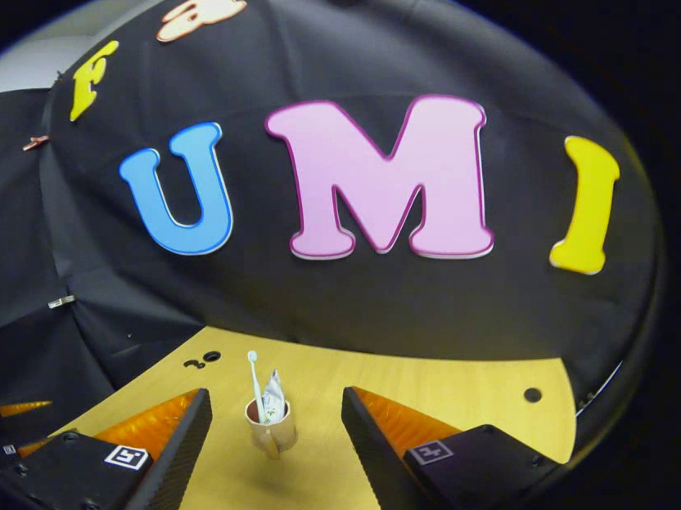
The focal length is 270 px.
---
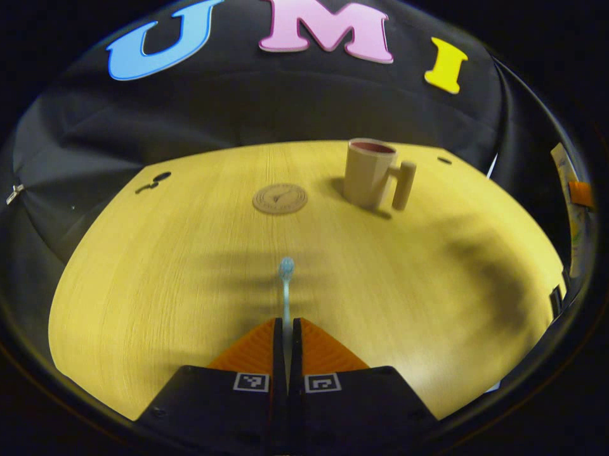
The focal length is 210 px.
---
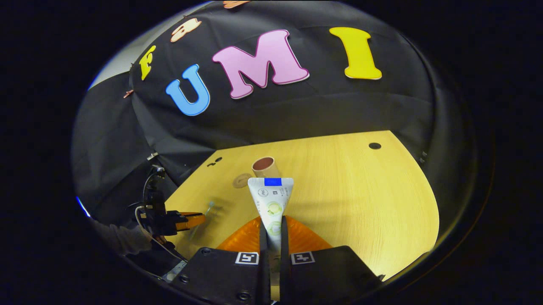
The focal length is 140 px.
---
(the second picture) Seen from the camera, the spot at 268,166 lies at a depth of 17.0in.
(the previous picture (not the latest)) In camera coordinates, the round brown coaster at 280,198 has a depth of 12.9in.
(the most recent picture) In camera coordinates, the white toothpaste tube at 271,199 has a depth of 5.2in.
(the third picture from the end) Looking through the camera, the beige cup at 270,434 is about 11.8in away.
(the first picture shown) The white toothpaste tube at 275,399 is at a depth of 12.7in.
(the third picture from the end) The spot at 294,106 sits 14.5in from the camera.
